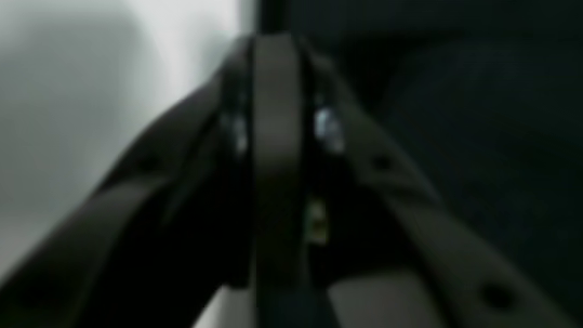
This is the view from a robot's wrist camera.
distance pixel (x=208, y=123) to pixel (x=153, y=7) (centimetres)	10.1
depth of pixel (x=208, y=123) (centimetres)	9.5
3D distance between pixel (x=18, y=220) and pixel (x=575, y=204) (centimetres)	16.9
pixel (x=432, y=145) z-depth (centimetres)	15.9
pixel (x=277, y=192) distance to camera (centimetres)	9.9
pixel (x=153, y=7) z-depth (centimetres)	18.0
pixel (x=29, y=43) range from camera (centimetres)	18.8
